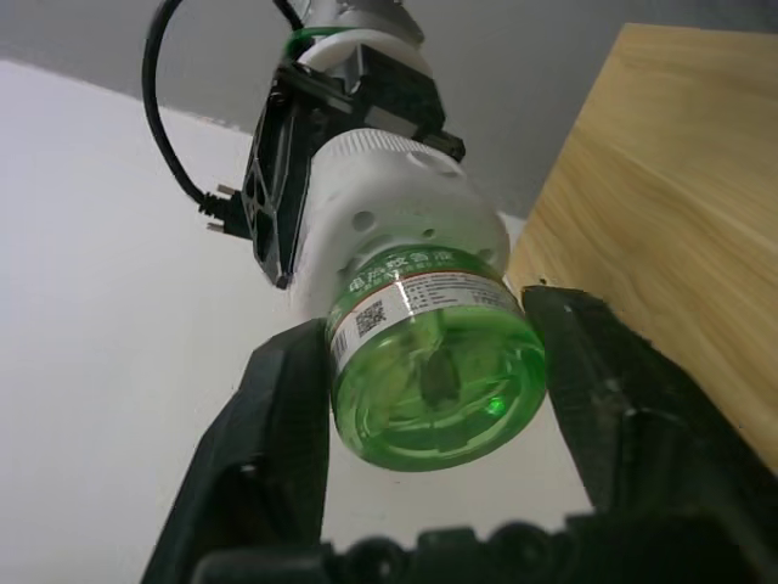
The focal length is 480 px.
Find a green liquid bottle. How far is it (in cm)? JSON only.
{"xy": [463, 331], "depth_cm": 8.4}
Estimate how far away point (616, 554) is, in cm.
5.2
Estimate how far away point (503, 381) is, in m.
0.092
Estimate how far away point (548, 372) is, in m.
0.089
